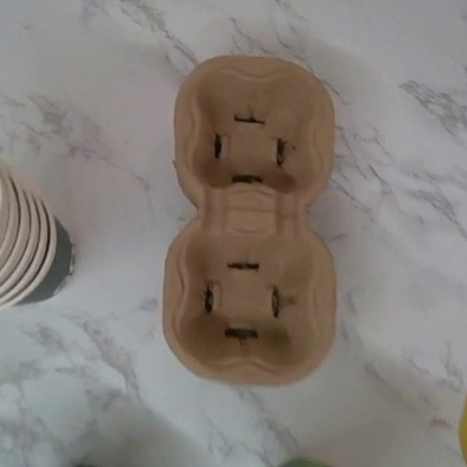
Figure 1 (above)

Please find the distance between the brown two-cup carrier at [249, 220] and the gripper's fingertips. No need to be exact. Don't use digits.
two hundred sixty-two millimetres
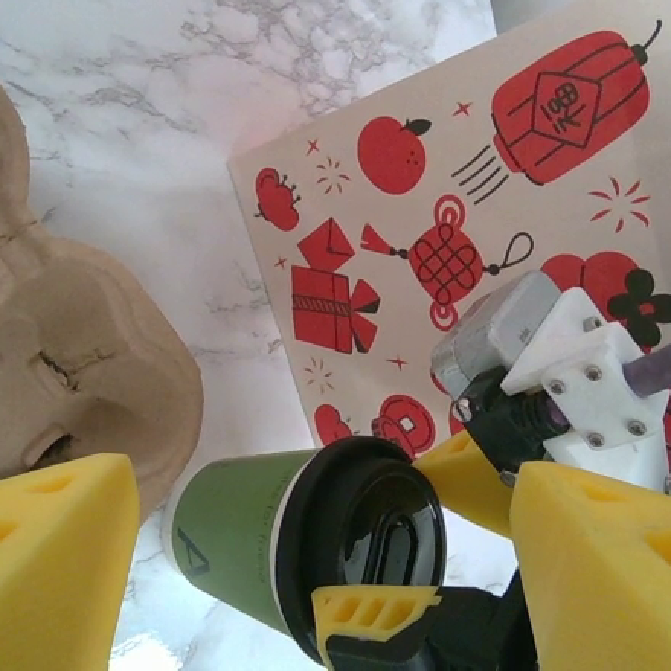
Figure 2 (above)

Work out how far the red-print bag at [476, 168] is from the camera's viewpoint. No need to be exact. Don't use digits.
two hundred sixty-one millimetres
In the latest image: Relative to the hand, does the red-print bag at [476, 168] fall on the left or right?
right
